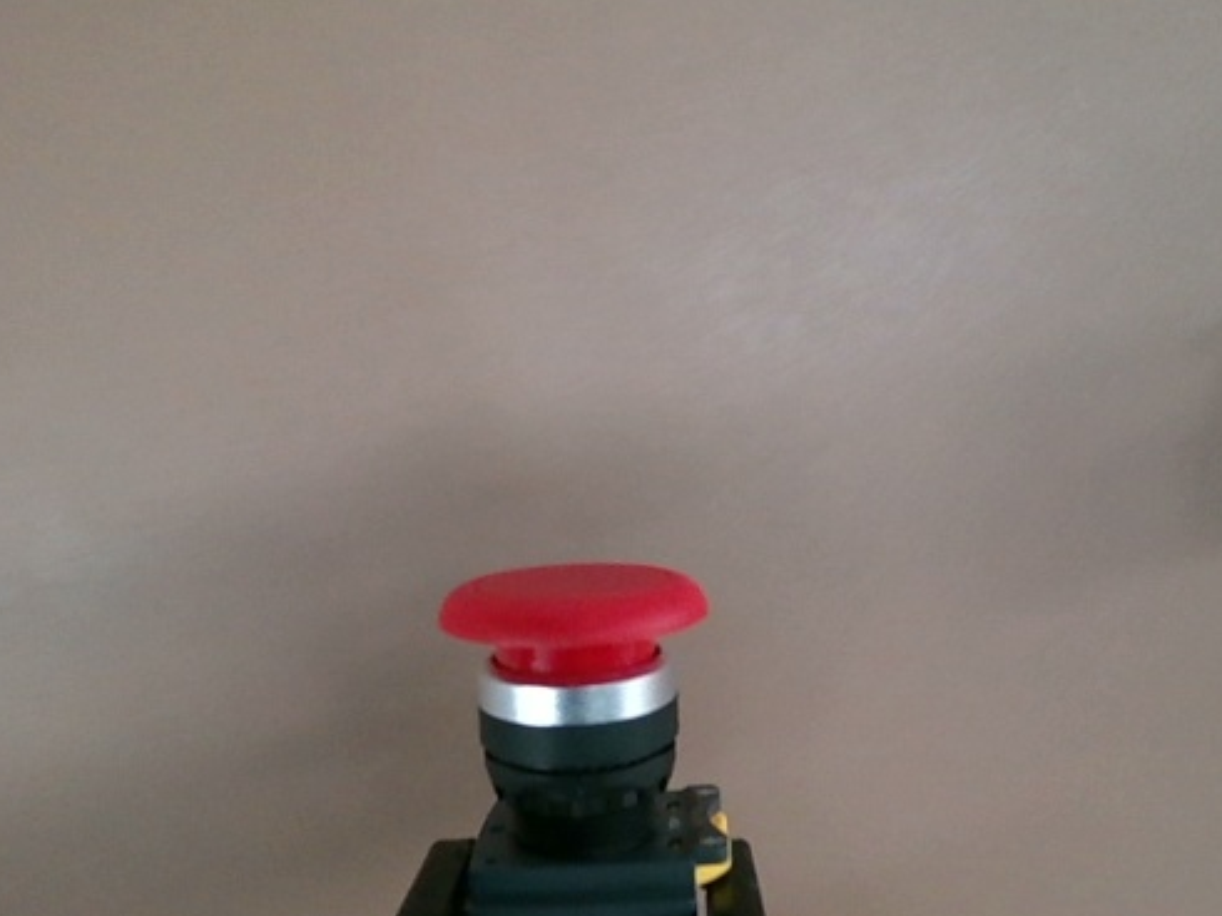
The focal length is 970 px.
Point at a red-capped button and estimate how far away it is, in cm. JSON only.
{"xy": [561, 623], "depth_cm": 13.2}
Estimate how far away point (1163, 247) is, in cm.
31.8
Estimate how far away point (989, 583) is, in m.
0.34
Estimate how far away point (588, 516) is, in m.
0.33
